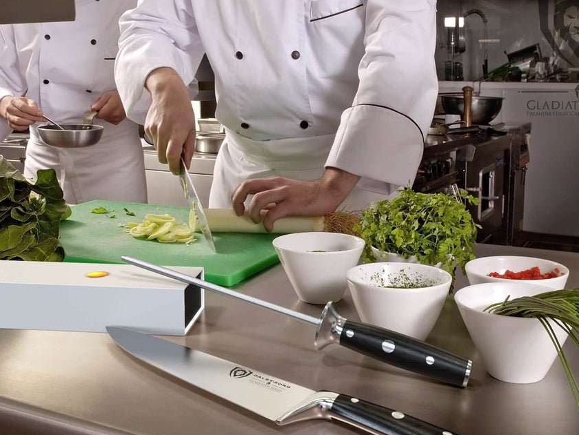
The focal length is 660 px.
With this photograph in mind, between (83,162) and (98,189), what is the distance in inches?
4.4

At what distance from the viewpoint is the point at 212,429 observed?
1.87 ft

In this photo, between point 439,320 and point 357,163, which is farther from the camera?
point 357,163

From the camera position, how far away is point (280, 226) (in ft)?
3.81

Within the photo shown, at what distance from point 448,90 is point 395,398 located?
13.6 feet

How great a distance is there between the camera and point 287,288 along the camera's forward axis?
947 mm

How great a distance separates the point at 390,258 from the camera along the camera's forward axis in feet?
2.73

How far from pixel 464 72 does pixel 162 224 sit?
12.3 ft

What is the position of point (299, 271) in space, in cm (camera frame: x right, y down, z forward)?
(1, 7, 84)

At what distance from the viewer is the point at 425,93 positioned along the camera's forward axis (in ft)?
4.38

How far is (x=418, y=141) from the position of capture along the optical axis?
1322 millimetres

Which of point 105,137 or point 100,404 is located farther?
point 105,137

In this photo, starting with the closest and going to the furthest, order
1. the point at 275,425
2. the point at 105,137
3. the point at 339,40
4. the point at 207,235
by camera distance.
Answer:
the point at 275,425 < the point at 207,235 < the point at 339,40 < the point at 105,137

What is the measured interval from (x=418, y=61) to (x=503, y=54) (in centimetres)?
333

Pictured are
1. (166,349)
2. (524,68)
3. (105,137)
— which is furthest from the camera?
(524,68)

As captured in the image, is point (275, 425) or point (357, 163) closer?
point (275, 425)

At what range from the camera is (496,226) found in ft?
9.05

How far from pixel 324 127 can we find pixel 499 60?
3216 mm

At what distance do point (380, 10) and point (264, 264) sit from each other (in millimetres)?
646

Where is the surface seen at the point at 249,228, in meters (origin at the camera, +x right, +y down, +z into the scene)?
(-0.07, 0.02, 1.18)

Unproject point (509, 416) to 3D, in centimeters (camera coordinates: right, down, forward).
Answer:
(19, 17, 58)

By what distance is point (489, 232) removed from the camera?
105 inches

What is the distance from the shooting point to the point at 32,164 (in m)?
2.41
